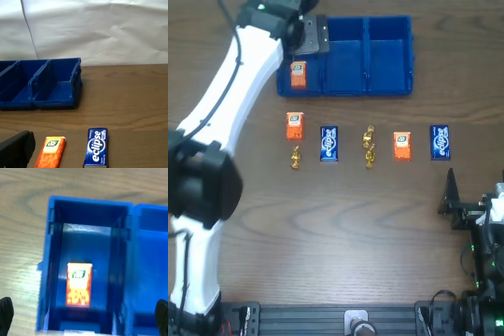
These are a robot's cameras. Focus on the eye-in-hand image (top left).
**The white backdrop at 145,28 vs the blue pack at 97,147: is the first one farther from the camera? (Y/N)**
Y

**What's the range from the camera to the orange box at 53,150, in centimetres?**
The orange box at 53,150 sits about 26.3 centimetres away.

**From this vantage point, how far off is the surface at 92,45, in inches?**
The depth is 21.4 inches.

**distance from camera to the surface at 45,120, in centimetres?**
37.3 centimetres from the camera.

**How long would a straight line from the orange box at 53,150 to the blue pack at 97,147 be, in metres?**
My estimate is 0.075 metres.

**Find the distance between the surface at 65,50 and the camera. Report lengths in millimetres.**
It's about 571 millimetres away.

